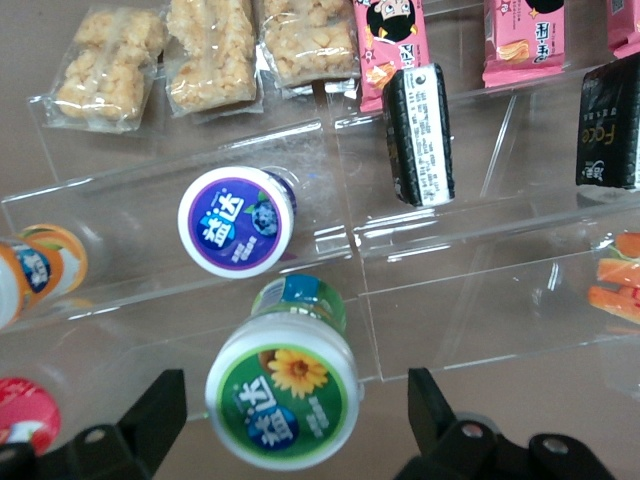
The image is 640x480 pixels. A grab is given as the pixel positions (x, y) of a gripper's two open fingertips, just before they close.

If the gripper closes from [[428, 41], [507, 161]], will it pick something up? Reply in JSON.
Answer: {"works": false, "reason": "slips"}

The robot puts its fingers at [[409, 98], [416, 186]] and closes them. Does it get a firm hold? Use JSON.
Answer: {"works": false, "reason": "too_narrow"}

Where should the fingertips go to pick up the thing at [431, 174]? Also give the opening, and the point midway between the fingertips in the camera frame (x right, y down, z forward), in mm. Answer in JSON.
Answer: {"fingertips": [[370, 150], [456, 135]], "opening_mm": 52, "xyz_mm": [54, -59, 234]}

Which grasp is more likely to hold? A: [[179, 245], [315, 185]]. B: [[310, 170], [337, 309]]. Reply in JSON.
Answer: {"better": "A", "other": "slips"}

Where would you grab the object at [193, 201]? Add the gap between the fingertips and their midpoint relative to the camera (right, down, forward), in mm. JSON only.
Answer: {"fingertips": [[213, 154], [279, 277]], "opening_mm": 77, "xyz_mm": [-43, -13, 214]}

